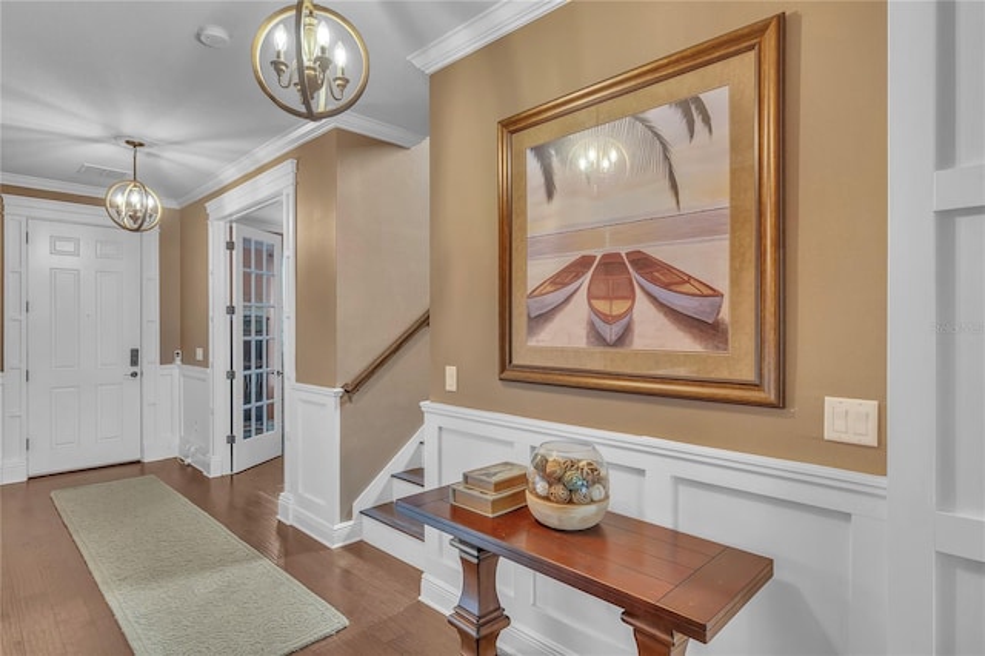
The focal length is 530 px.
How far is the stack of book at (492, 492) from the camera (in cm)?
169.0
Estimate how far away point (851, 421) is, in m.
1.30
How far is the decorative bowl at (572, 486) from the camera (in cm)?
150.1
